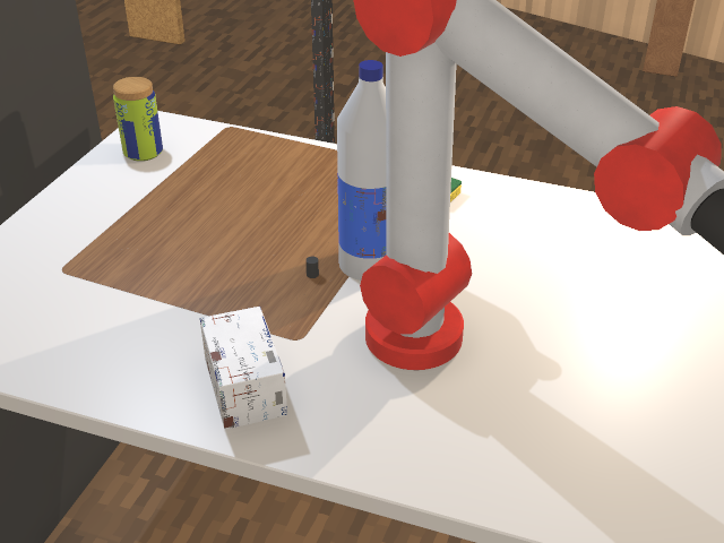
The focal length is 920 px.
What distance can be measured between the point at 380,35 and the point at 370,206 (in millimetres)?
341

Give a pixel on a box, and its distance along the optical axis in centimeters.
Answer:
(243, 368), 106.4 centimeters

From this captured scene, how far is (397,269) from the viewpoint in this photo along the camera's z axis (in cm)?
108.8

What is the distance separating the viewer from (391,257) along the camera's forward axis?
43.60 inches

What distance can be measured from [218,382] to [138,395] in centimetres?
14.0

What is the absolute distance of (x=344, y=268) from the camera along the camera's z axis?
1320 millimetres

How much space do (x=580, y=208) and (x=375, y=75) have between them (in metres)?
0.482

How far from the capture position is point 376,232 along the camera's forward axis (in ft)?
4.134

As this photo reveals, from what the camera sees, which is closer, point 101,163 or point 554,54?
point 554,54

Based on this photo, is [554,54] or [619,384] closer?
[554,54]

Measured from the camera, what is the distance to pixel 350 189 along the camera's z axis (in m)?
1.228

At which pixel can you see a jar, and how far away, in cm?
(137, 118), 152.0 cm

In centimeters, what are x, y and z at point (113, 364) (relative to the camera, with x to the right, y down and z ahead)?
(-31.3, 11.8, 117.2)

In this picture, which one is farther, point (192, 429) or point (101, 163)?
point (101, 163)

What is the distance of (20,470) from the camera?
1804mm

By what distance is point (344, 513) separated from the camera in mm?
1995

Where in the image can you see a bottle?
[362,173]

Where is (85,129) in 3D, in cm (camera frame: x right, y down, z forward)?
(-52.7, -27.1, 176.9)

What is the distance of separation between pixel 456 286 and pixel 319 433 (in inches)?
9.72

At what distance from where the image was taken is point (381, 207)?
1.238m
